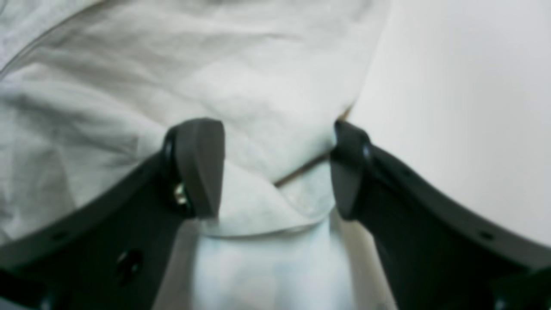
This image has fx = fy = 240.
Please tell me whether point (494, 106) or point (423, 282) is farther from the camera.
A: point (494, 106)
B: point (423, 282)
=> A
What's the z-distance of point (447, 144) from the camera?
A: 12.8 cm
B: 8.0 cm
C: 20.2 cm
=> A
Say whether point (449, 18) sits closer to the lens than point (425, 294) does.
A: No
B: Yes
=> A
